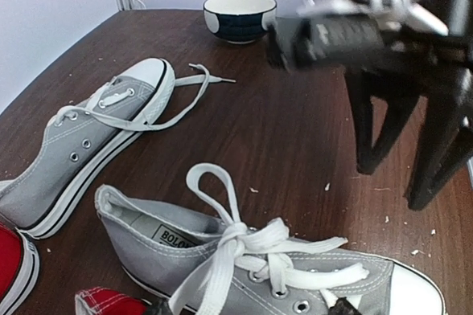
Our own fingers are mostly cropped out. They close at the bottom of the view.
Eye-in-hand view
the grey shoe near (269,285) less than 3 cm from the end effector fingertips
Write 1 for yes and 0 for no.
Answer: 0
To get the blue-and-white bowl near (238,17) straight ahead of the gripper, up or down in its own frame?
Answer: up
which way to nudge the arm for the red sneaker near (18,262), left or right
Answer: left
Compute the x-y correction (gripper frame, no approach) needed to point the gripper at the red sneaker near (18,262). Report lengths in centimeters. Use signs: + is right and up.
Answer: (-19.6, -4.9)
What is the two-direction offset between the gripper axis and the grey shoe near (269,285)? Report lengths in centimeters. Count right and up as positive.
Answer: (1.0, -2.9)
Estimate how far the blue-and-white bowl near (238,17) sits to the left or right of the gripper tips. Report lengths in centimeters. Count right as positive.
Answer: -1.8
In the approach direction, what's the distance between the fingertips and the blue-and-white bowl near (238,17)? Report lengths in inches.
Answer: 13.0
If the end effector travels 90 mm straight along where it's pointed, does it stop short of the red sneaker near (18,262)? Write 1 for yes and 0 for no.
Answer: 0
